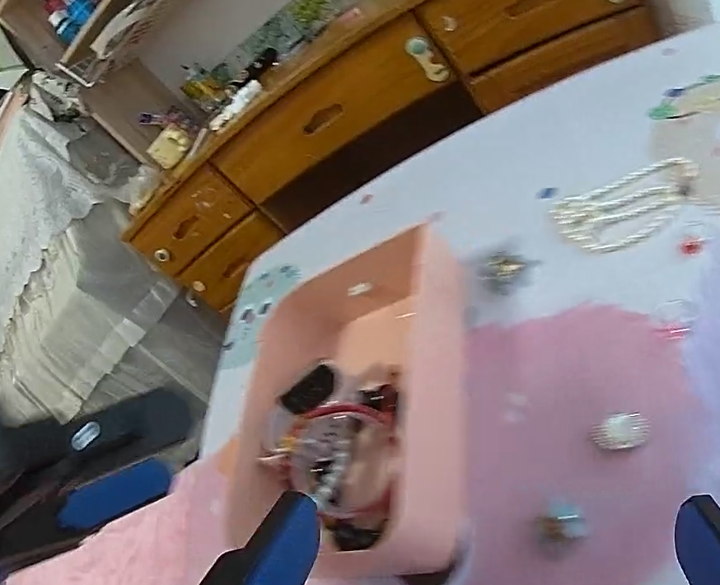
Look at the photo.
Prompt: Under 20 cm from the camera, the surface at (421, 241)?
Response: no

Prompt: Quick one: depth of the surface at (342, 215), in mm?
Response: 485 mm

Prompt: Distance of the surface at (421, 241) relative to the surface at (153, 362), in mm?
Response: 1251 mm

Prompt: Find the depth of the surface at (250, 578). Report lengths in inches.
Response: 3.1 in

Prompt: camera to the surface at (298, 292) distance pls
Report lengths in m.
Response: 0.339 m

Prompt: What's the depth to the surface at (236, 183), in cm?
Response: 104.8 cm

